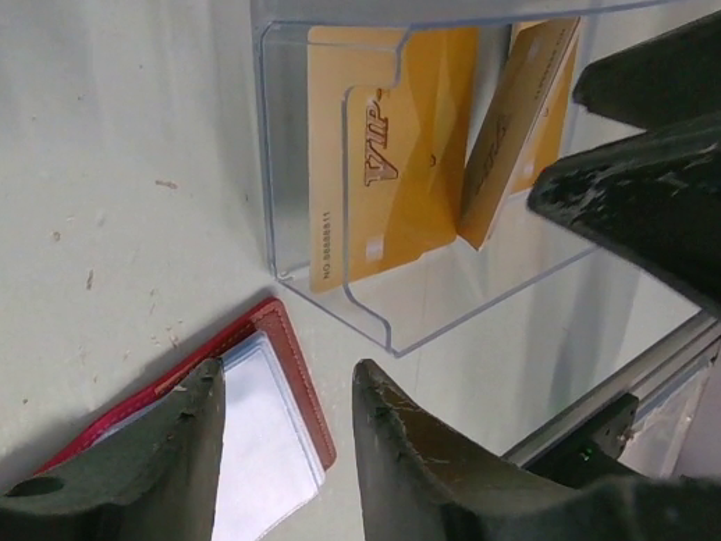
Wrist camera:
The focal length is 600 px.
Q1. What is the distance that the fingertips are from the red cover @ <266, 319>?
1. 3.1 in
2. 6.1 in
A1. 1

